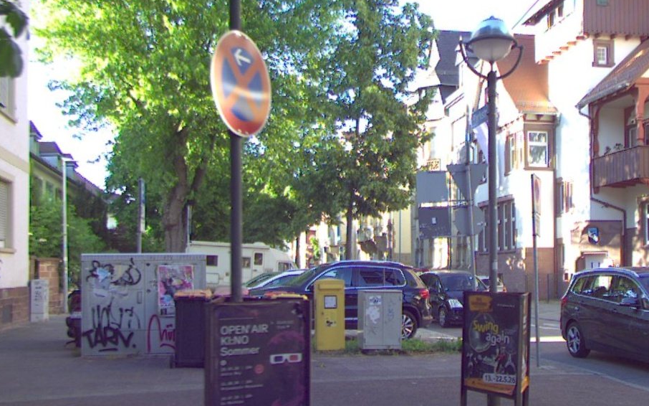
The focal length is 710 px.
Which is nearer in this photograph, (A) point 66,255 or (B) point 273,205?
(A) point 66,255

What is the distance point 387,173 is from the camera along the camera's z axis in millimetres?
24060

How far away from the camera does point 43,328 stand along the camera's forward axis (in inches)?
645

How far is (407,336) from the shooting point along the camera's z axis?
13.4 m

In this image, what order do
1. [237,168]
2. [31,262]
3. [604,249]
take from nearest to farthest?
[31,262] → [604,249] → [237,168]

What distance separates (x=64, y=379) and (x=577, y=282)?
9.26 meters

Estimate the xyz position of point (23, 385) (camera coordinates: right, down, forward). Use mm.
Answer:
(-3552, 2075, 8363)

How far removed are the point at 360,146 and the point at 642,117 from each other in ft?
40.7

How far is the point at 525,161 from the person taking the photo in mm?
35281

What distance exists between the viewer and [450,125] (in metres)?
45.9

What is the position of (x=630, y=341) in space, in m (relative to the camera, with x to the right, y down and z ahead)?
(4.94, 2.15, 11.24)

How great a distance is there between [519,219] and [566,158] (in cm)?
367

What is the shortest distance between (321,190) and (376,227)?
40.4 m

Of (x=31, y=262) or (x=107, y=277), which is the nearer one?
(x=107, y=277)

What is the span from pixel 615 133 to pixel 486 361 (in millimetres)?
29157

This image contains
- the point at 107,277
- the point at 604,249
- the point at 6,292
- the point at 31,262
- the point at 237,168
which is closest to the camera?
the point at 107,277

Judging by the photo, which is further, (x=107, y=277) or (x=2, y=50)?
(x=107, y=277)

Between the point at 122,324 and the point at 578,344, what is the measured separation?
815 cm

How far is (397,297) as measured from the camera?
12.5 m

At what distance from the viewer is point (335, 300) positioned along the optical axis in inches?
490

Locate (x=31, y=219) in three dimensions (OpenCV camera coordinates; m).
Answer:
(-9.13, 0.50, 22.50)

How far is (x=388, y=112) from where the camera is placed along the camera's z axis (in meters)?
23.6

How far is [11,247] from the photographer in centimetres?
1673
